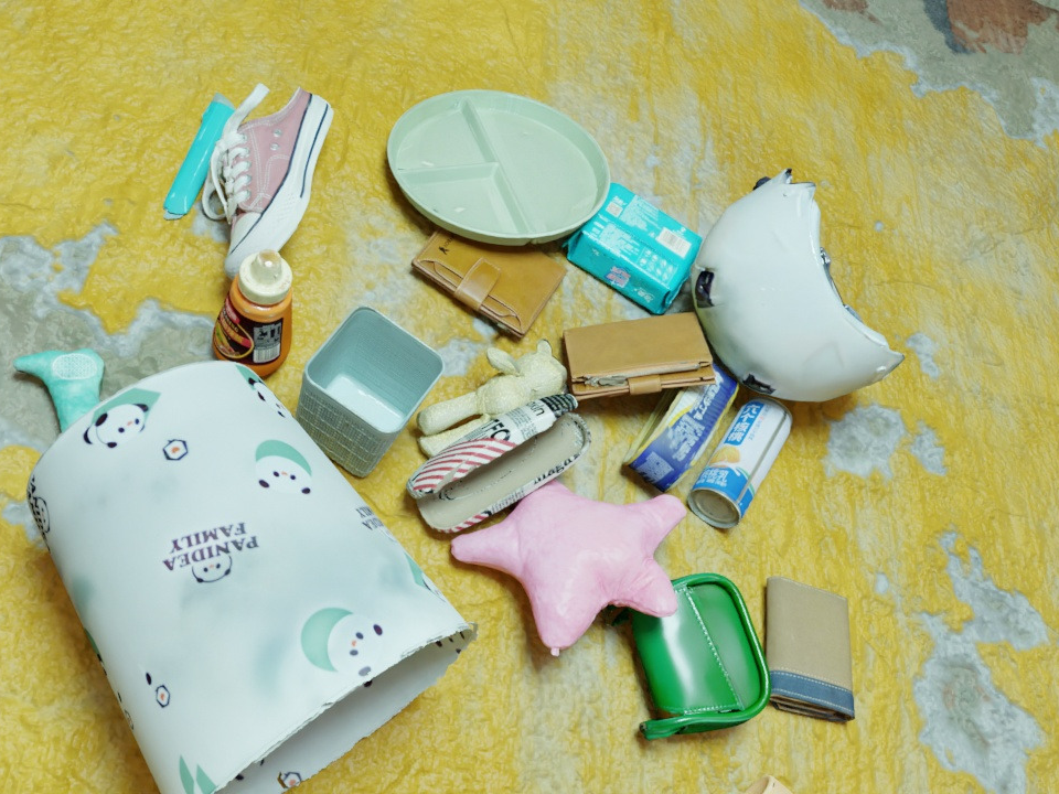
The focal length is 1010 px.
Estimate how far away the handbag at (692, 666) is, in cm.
85.9
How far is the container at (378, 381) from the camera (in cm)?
84.3
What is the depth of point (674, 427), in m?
0.933
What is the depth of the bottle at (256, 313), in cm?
82.8
